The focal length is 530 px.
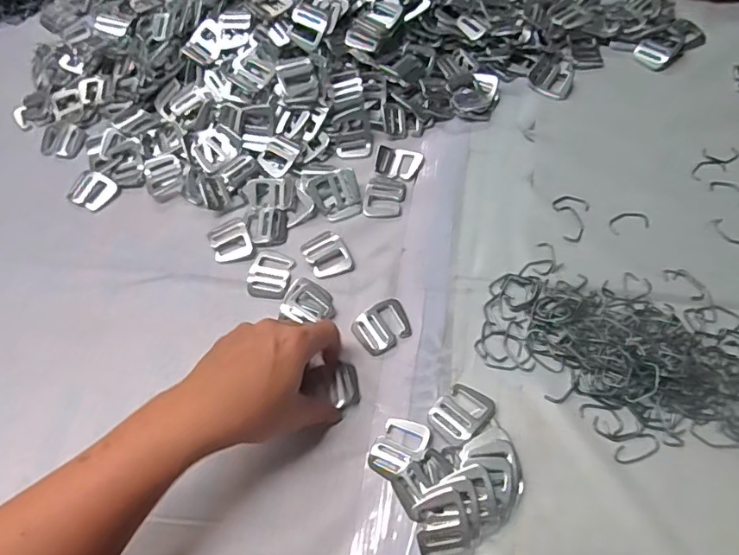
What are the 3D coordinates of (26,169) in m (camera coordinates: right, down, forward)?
(-0.349, -0.110, 0.535)

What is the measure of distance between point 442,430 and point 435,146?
0.904ft

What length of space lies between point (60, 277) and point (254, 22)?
1.022 feet

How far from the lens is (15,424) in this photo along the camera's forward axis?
0.42 meters

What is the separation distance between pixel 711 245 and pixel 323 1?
426 millimetres

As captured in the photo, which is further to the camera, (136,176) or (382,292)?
(136,176)

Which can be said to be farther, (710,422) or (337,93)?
(337,93)

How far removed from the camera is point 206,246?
1.570ft

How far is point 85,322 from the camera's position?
0.45m

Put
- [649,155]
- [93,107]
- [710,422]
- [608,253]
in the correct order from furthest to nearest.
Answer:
[93,107] > [649,155] > [608,253] > [710,422]

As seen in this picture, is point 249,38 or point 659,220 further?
point 249,38

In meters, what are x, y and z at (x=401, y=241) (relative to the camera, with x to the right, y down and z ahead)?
(0.029, -0.032, 0.472)

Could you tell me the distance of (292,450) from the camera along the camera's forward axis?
39.5cm

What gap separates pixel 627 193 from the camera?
481 mm

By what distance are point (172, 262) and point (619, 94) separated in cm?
46.7

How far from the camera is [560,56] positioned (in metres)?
0.56

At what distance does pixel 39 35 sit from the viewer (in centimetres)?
63.8

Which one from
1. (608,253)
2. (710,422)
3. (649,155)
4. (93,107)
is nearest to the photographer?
(710,422)

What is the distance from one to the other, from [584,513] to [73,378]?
404 millimetres

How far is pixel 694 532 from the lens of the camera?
36.1 centimetres

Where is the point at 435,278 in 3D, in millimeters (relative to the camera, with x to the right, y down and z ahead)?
(57, 1, 453)

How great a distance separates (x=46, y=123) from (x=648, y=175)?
611 mm

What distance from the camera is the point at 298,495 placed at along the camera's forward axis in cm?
38.0
